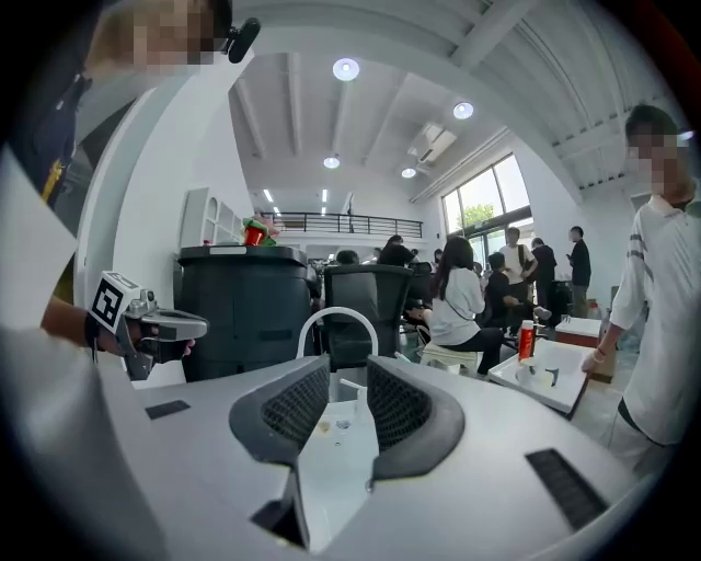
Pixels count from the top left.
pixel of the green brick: no green brick in view
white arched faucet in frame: Y
